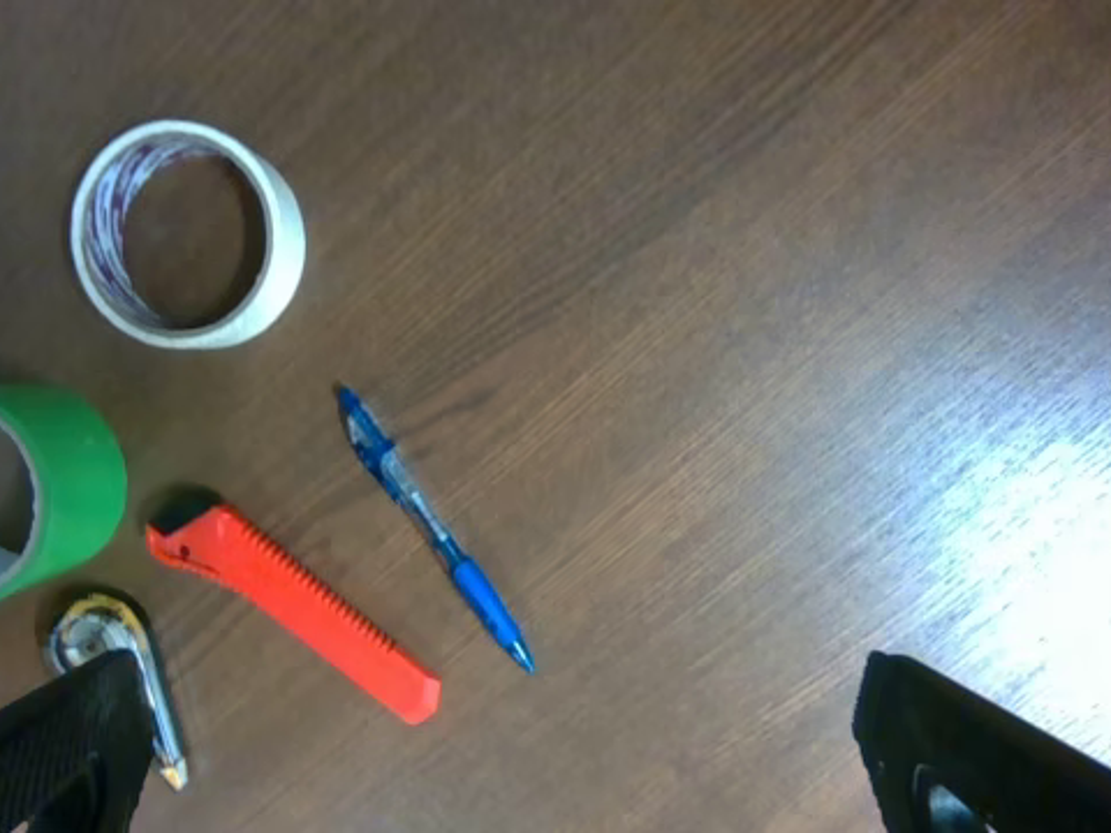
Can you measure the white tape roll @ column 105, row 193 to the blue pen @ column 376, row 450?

154 mm

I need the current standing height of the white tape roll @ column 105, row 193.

25 mm

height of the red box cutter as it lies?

17 mm

